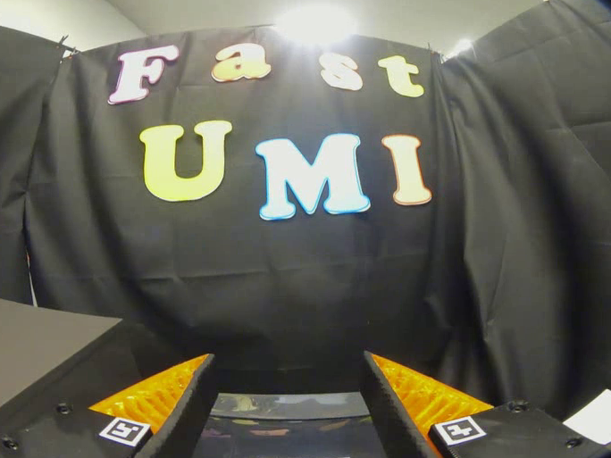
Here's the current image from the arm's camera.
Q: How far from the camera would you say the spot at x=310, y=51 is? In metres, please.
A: 1.01
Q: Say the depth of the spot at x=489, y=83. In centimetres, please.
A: 84
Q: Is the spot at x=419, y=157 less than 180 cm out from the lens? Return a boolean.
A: True
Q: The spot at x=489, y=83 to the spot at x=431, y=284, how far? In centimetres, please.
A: 95
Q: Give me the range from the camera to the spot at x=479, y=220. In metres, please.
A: 0.88
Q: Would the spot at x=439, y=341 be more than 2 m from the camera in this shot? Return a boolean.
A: False
